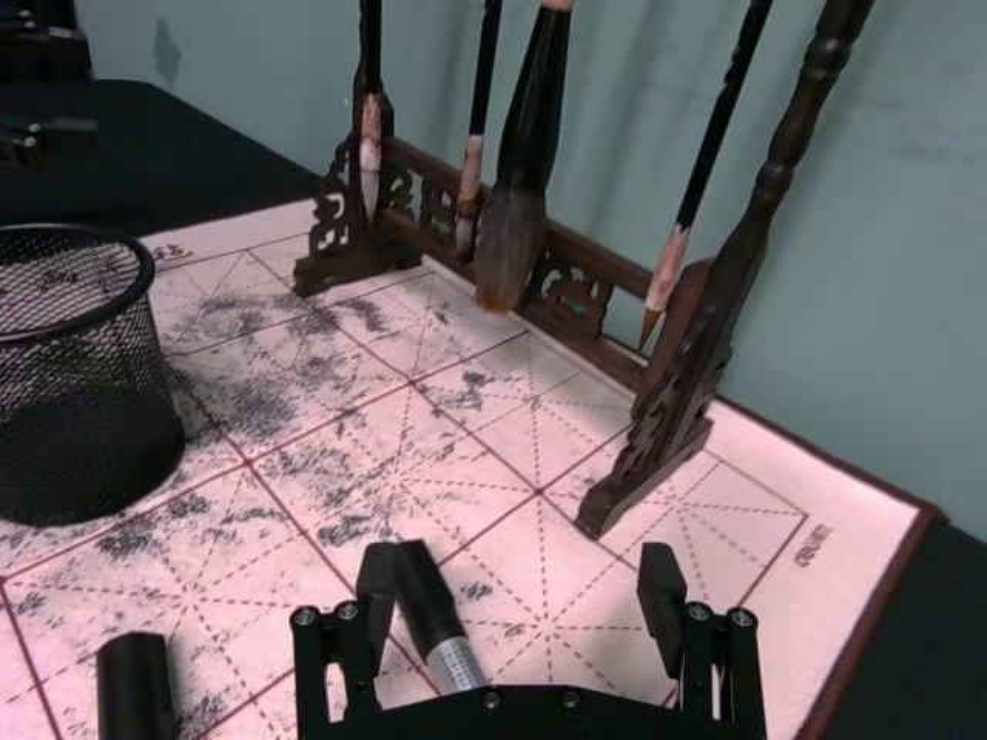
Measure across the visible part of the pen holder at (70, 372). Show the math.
True size ≈ 12.4 cm
Edges: (92, 232), (92, 518)
Size in pixels = 518 − 232 = 286 px
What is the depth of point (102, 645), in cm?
20.2
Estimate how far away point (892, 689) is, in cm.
23.9
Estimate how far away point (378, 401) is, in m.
0.34
